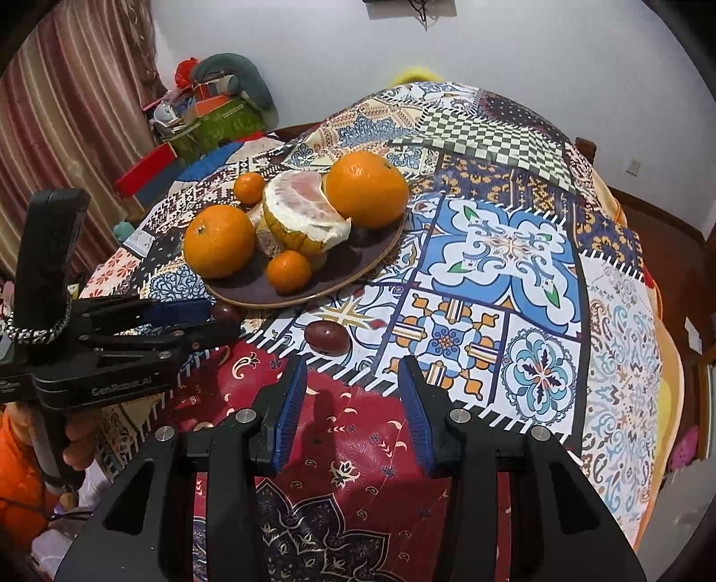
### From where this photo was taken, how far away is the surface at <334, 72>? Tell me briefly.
About 109.5 cm from the camera.

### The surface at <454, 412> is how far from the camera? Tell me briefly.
Looks like 7.7 cm.

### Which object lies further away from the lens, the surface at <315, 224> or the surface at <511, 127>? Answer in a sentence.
The surface at <511, 127> is further away.

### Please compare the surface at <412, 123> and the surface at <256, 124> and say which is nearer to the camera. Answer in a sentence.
The surface at <412, 123> sits closer.

